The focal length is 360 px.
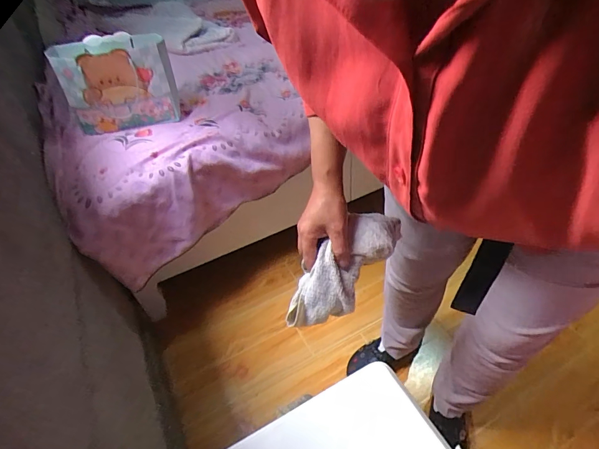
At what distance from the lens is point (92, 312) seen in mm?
680

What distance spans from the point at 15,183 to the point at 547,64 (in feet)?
2.316

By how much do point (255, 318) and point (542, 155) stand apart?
1082 millimetres

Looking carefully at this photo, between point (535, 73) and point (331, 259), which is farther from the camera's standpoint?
point (331, 259)

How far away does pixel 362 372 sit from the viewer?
52.9cm

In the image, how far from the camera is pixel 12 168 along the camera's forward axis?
589 mm

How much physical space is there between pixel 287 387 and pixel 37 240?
70.4 cm

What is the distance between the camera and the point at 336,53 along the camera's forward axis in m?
0.246

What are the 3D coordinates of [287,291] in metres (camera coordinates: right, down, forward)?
(-0.039, 0.231, 1.246)

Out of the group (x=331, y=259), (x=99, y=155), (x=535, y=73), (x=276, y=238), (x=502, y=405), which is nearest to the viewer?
(x=535, y=73)

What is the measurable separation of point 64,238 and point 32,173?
134 mm

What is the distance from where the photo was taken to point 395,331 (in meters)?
0.902

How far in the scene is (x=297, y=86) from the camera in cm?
28.9

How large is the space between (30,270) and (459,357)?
782 mm

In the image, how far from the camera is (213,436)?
90.5cm

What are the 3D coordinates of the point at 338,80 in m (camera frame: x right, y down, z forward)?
(0.027, -0.102, 0.257)

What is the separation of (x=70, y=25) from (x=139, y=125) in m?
0.848

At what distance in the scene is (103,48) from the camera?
2.746 feet

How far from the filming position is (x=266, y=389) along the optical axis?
1.000 metres

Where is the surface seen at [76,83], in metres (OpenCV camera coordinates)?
(-0.478, -0.304, 0.784)

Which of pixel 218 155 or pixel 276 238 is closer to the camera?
pixel 218 155

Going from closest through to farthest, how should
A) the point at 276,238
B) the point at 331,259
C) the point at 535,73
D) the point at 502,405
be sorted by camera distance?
the point at 535,73 < the point at 331,259 < the point at 502,405 < the point at 276,238

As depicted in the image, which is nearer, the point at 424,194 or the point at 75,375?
the point at 424,194
